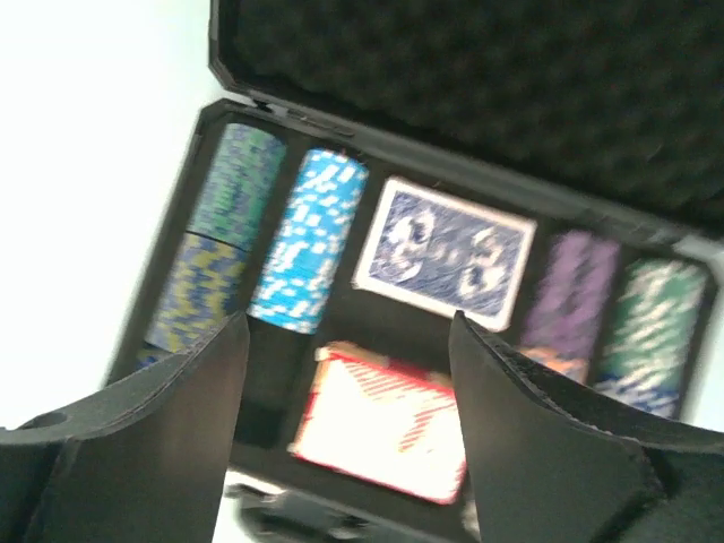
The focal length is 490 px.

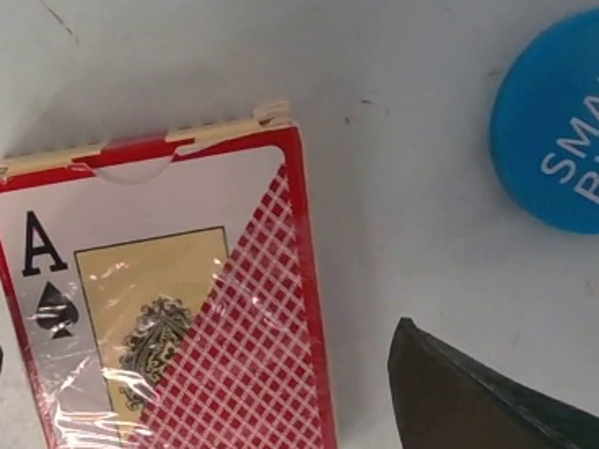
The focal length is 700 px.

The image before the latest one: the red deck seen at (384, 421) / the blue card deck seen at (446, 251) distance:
4.0 in
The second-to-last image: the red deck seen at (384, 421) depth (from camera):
10.8 in
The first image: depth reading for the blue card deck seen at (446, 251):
11.2 in
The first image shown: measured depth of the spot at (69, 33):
13.7 in
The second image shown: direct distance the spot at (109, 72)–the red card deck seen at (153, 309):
2.0 in
